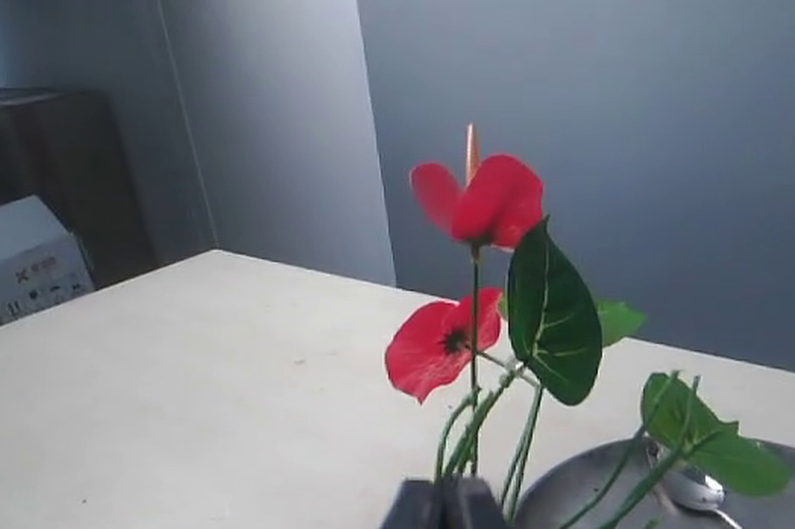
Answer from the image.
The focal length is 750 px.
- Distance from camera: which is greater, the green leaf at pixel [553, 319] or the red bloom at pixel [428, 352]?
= red bloom
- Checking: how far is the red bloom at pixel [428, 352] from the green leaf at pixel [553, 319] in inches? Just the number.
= 3.3
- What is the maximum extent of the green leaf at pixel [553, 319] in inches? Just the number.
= 2.8
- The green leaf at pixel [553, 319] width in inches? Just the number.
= 1.6
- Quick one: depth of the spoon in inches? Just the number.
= 19.1
